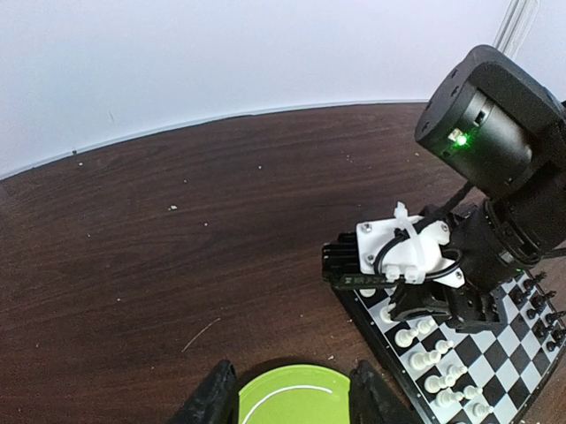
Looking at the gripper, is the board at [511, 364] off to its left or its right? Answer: right
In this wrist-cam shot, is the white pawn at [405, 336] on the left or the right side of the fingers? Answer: right
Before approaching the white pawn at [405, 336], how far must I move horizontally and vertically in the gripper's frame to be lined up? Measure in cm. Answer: 11.9 right, 14.2 down
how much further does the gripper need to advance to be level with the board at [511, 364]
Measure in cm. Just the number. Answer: 11.2
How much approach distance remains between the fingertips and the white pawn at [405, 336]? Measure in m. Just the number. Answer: 0.146
